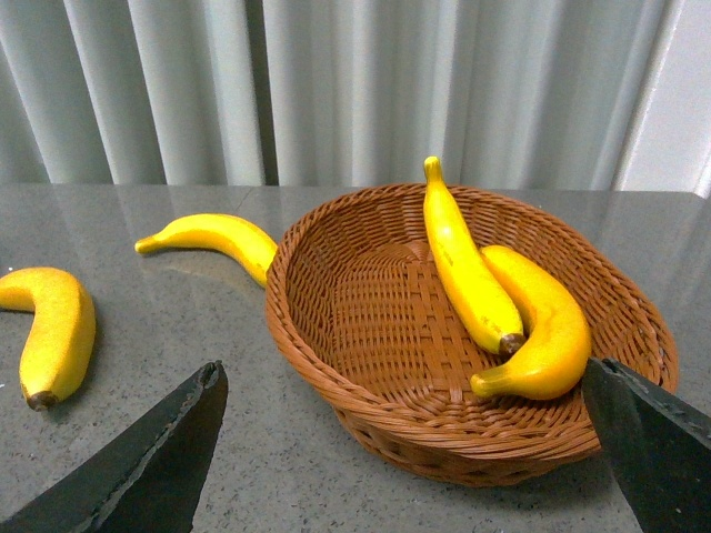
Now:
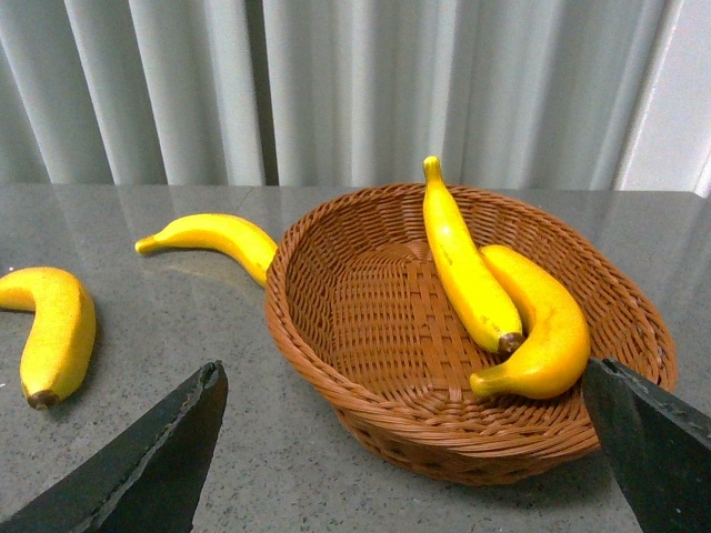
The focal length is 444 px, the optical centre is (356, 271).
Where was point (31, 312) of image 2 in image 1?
[30, 312]
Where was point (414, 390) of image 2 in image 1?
[415, 391]
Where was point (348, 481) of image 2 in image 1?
[348, 482]
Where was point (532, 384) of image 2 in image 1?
[533, 385]
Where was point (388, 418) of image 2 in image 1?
[388, 419]
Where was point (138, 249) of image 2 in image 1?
[137, 249]
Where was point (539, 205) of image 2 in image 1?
[539, 206]
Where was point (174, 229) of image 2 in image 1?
[174, 229]
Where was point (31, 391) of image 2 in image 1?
[31, 392]
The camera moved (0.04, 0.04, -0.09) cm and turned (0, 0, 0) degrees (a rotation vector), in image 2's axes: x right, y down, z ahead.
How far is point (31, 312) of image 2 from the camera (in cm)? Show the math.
In image 1: (30, 312)
Lens distortion: small
Without the rotation = (30, 312) rotated by (0, 0, 0) degrees = (30, 312)
Disparity in x = 30 − 31 = -1 px, too small to triangulate
Depth by eye ≈ 37.8 cm
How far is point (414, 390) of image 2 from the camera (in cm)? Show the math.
In image 1: (415, 391)
Lens distortion: small
Without the rotation = (415, 391) rotated by (0, 0, 0) degrees = (415, 391)
Disparity in x = 415 − 414 = 1 px, too small to triangulate
Depth by eye ≈ 29.0 cm
